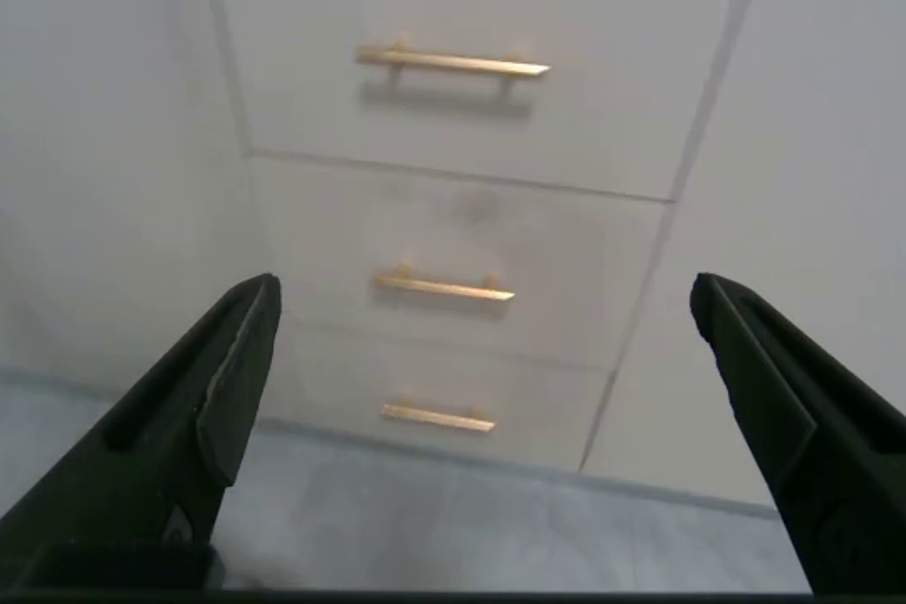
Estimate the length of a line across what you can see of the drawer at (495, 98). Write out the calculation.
Actual span ≈ 37.4 cm
Endpoints: (244, 98), (698, 98)
Span in pixels = 698 - 244 = 454 px
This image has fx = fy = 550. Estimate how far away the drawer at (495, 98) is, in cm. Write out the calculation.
Distance = focal length × actual span / span in pixels = 550 × 37.4 / 454 = 45.3 cm
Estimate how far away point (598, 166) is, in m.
0.465
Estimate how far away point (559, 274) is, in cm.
54.1
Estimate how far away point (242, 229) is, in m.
0.569
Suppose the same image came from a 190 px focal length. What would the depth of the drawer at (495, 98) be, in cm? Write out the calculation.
Distance = focal length × actual span / span in pixels = 190 × 37.4 / 454 = 15.7 cm
